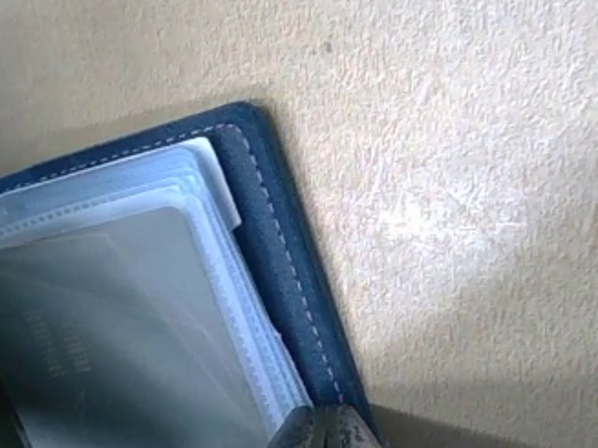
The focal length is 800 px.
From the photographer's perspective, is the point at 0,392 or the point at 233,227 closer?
the point at 233,227

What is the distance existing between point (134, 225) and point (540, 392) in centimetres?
8.0

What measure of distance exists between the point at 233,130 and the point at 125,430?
69 mm

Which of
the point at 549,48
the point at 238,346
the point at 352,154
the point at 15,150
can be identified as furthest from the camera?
the point at 15,150

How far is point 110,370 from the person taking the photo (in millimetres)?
163

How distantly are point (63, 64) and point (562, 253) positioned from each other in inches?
4.22

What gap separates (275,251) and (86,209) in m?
0.04

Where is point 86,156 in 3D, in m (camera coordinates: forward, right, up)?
(0.157, -0.041, 0.013)

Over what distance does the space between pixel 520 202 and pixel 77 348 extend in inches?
3.79

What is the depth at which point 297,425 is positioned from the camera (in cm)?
12.6

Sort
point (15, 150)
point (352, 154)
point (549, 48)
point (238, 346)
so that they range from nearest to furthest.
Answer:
point (549, 48)
point (352, 154)
point (238, 346)
point (15, 150)

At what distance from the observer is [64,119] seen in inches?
6.75

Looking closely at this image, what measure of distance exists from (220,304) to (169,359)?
0.060 feet

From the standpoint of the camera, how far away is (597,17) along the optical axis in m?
0.10

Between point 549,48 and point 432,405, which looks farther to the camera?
point 432,405

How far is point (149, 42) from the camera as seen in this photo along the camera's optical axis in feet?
0.49

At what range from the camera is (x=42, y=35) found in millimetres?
167

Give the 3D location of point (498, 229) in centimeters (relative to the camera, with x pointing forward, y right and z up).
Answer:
(11.8, 3.0, -0.1)

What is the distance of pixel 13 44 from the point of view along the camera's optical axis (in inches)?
6.85

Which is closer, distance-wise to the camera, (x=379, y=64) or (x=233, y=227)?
(x=379, y=64)

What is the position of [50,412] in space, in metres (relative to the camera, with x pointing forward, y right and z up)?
(0.168, -0.052, -0.040)

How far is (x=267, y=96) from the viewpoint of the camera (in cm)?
13.6

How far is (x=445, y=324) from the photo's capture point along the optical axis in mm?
129
